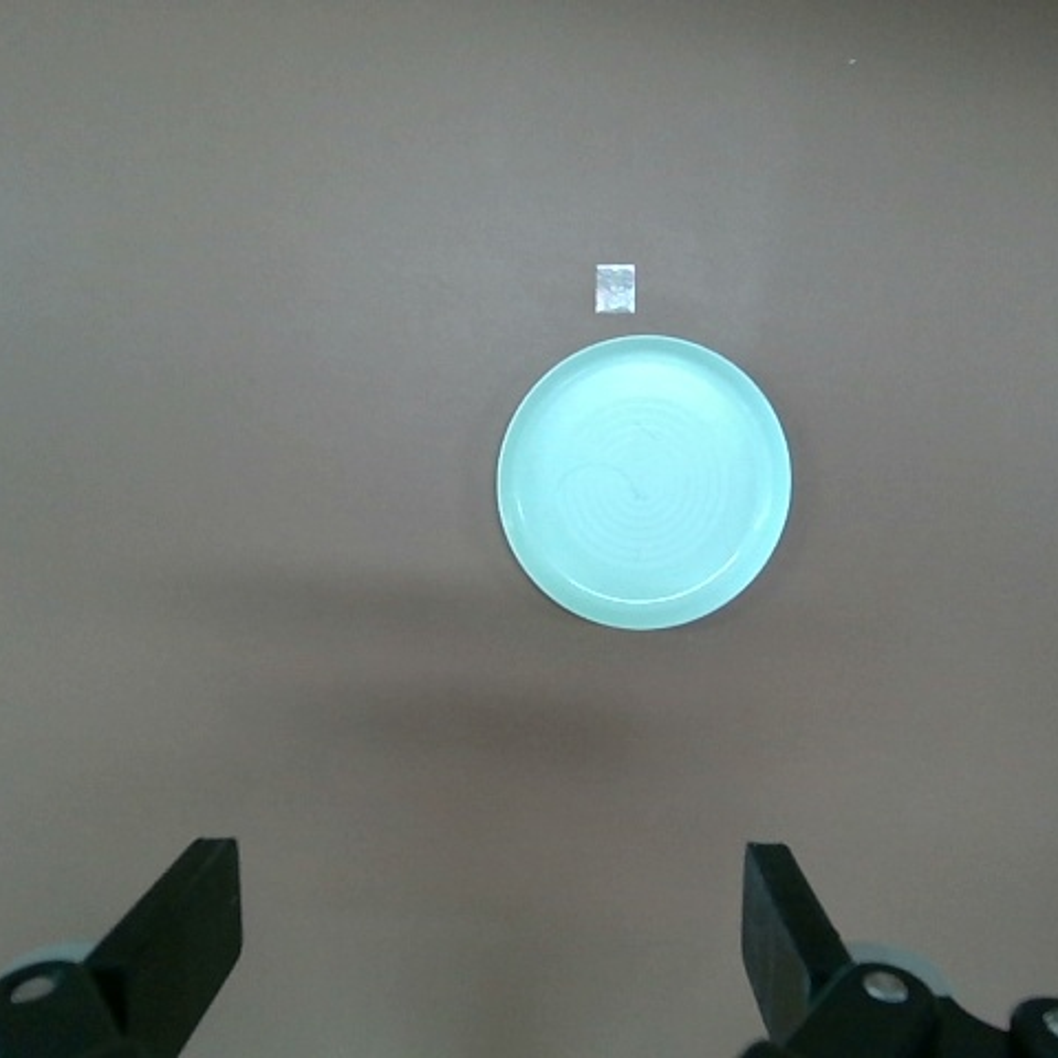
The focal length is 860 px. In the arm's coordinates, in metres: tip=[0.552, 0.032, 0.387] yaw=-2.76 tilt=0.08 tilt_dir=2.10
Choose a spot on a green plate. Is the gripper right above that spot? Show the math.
Green plate: at (644, 483)
Spot straight below the gripper: (526, 537)
Error right in the image ≈ 0.076 m
Error up in the image ≈ 0.033 m
Image right, in the arm's axes = (cos(yaw), sin(yaw)) = (cos(-2.76), sin(-2.76)) = (-0.928, -0.372)
Image up, in the arm's axes = (-sin(yaw), cos(yaw)) = (0.372, -0.928)
Move = error right · image right + error up · image up = 0.076 · (-0.928, -0.372) + 0.033 · (0.372, -0.928) = (-0.058, -0.059) m
Goal = tip + move = (0.552, 0.032) + (-0.058, -0.059) = (0.494, -0.027) m
Length of the move = √((-0.058)² + (-0.059)²) = 0.083 m
Lined up (within 0.02 m)? 0.083 ≥ 0.02, so no
